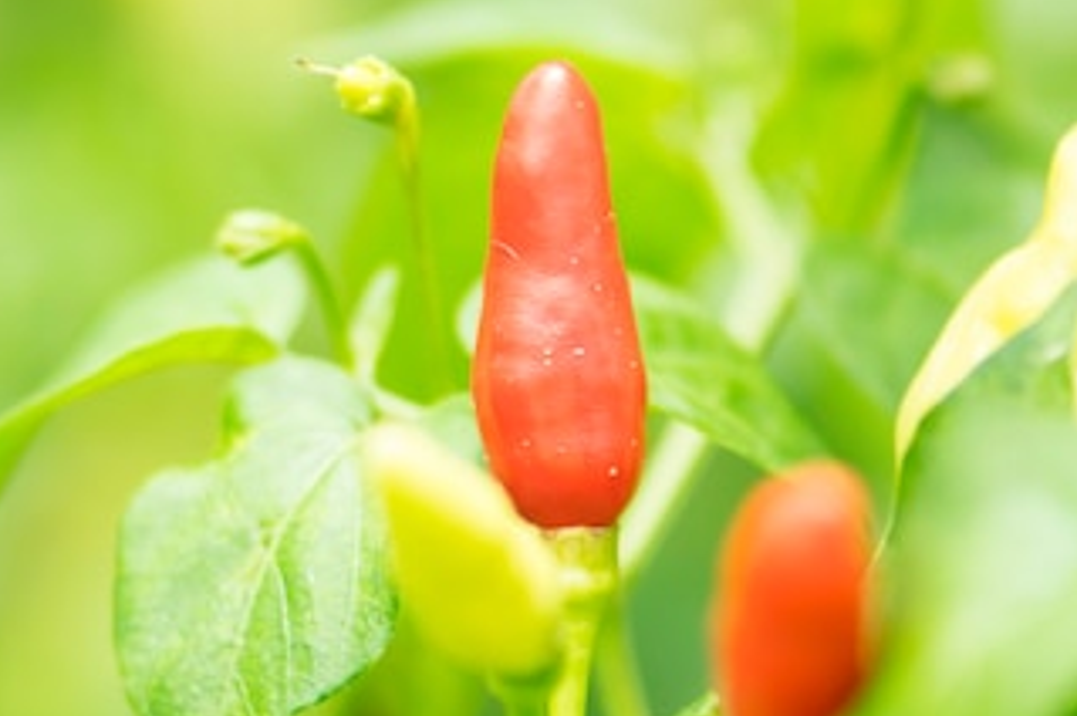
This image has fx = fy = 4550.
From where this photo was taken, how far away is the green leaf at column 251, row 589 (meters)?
approximately 0.328 meters
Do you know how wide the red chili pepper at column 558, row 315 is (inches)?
approximately 0.4 inches
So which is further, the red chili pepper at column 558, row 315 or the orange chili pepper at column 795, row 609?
the red chili pepper
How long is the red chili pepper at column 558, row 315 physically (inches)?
approximately 1.3 inches
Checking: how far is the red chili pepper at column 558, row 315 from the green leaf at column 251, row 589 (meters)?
approximately 0.030 meters
